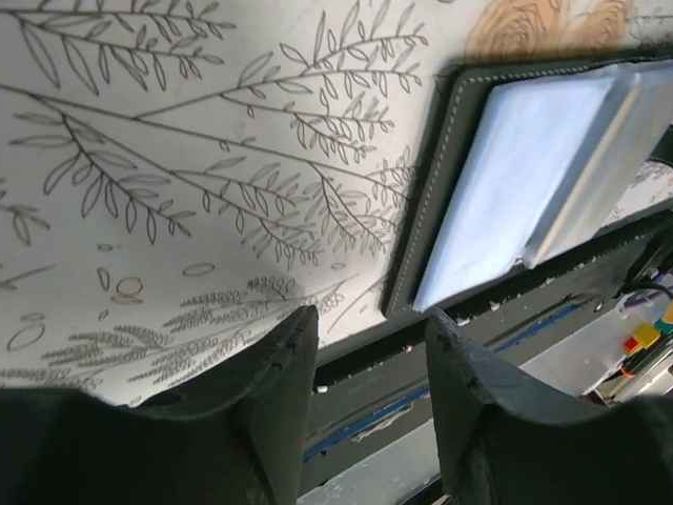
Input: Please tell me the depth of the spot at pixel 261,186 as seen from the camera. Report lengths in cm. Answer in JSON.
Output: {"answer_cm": 11.3}
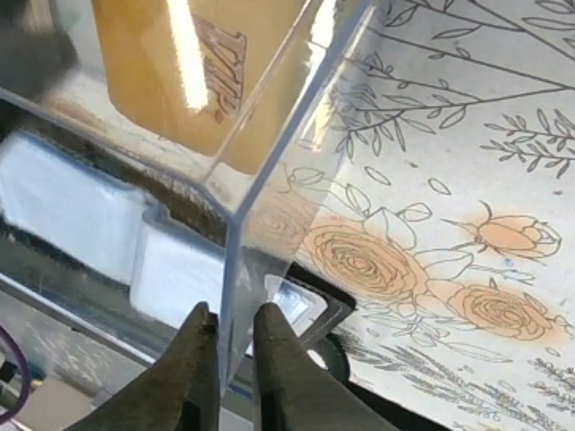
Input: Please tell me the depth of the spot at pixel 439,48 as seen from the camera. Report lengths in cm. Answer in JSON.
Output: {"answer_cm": 12.9}
